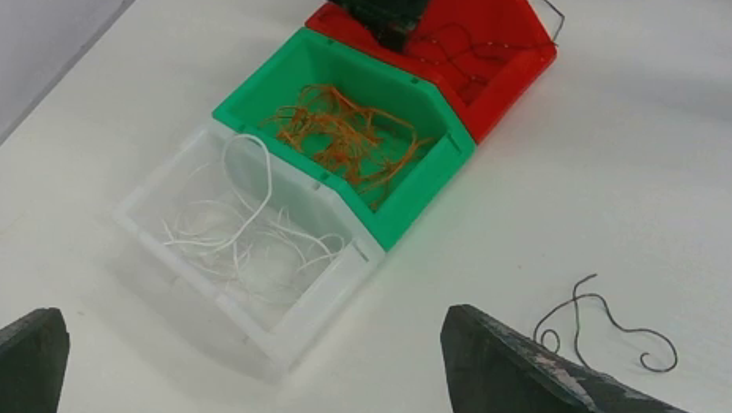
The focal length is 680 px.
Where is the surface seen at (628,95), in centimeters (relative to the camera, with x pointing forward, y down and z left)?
(62.4, -9.4, -21.9)

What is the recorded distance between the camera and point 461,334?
13.8 cm

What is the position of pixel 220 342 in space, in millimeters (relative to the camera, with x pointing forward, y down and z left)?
(532, 110, 118)

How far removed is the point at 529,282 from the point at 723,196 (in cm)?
16.2

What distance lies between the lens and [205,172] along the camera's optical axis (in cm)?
56.4

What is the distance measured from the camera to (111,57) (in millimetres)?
735

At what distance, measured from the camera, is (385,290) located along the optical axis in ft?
1.78

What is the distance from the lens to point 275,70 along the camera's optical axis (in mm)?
588

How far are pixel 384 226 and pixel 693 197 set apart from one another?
0.24 m

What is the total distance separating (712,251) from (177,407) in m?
0.41

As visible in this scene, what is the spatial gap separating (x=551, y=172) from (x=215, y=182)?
0.28m

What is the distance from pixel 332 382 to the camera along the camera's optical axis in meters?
0.51

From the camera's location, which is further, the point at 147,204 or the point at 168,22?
the point at 168,22

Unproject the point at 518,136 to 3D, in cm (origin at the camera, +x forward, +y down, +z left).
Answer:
(61.3, -5.9, -12.6)

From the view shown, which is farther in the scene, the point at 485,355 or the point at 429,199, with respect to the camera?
the point at 429,199

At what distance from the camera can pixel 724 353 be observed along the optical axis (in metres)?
0.49

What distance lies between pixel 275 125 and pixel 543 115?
0.23 metres

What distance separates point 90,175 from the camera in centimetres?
64.3

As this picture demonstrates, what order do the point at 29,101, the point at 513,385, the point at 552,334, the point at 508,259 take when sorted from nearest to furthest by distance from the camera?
the point at 513,385 < the point at 552,334 < the point at 508,259 < the point at 29,101

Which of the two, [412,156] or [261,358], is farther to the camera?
[412,156]

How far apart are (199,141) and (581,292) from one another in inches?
12.46

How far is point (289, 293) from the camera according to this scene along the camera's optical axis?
1.788ft

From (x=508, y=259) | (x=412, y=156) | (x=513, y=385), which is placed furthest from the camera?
(x=412, y=156)
